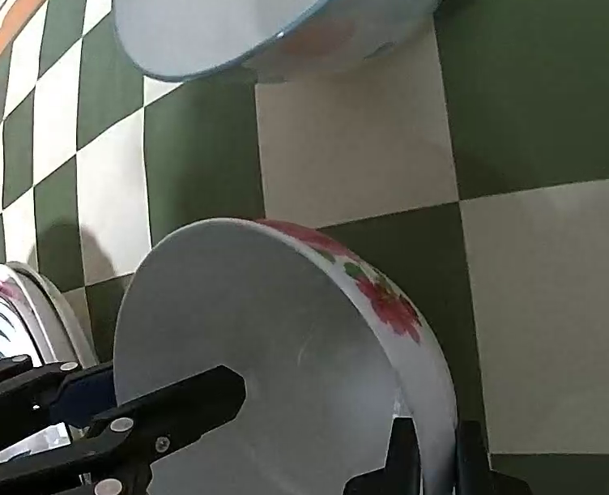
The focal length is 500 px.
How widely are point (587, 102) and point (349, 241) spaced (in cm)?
9.0

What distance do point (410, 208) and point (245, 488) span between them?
0.359 ft

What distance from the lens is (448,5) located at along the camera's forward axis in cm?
14.8

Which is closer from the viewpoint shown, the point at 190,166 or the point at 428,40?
the point at 428,40

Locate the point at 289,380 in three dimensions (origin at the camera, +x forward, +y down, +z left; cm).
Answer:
(15.7, 4.2, 0.6)

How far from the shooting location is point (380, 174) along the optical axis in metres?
0.164

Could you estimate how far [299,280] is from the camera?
150 mm

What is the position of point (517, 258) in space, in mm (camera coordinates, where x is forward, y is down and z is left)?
(138, 2, -63)

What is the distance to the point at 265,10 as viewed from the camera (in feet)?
0.602

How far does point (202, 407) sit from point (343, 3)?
117 mm

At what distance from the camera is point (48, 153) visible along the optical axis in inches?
12.08

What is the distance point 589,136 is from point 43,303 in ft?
0.879

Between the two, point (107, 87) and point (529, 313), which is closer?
point (529, 313)

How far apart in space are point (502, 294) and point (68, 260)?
0.852ft

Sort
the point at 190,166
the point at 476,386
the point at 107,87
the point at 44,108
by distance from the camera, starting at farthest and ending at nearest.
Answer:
the point at 44,108, the point at 107,87, the point at 190,166, the point at 476,386

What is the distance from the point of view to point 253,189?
0.197 m

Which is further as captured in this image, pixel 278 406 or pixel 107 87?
pixel 107 87

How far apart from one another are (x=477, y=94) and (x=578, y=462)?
0.121 metres

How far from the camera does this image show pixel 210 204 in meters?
0.212

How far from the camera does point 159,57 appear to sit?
0.152 m

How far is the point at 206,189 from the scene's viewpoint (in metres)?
0.212

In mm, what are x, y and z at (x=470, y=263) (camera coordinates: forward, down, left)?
(147, 5, -51)

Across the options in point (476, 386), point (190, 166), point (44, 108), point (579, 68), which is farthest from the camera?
point (44, 108)
